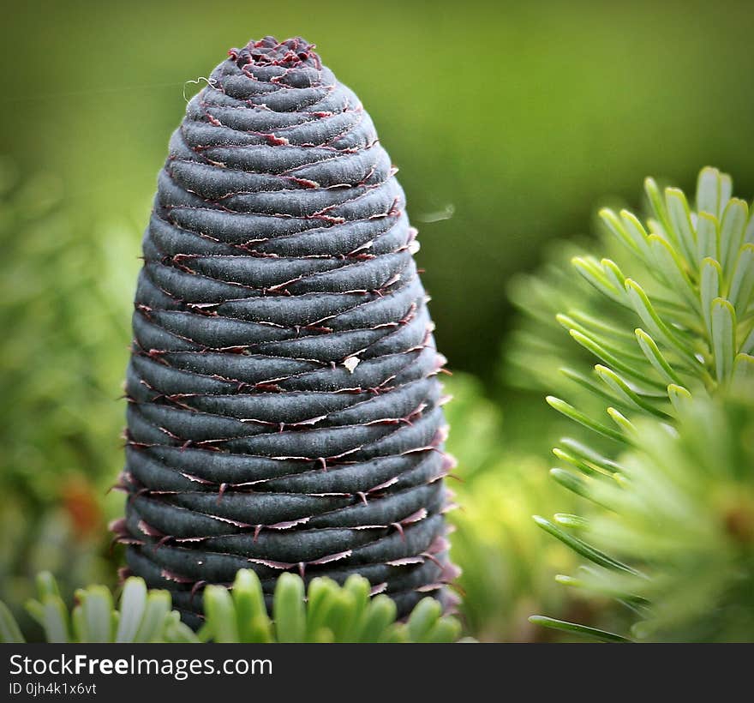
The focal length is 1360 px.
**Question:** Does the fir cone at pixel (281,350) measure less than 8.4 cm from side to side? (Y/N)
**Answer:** Y.

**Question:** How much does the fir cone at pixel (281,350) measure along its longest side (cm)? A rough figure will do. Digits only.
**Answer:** 7

